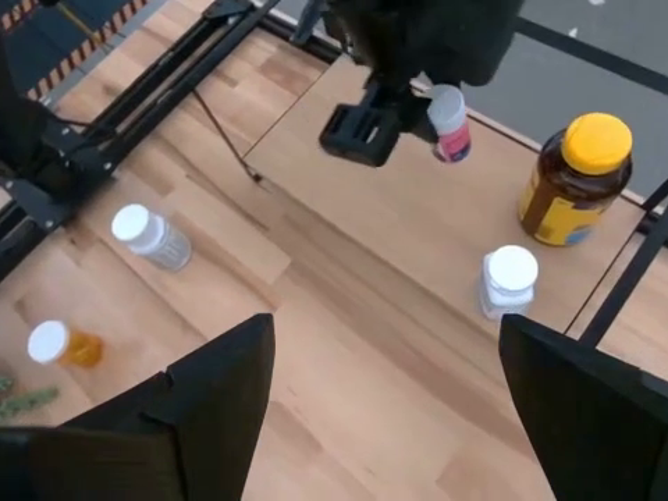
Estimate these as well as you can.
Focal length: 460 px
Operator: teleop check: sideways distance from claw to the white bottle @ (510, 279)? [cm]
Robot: Right: 11.8 centimetres.
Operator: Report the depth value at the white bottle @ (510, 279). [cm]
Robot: 36.4 centimetres.
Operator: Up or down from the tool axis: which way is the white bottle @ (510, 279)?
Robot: Down.
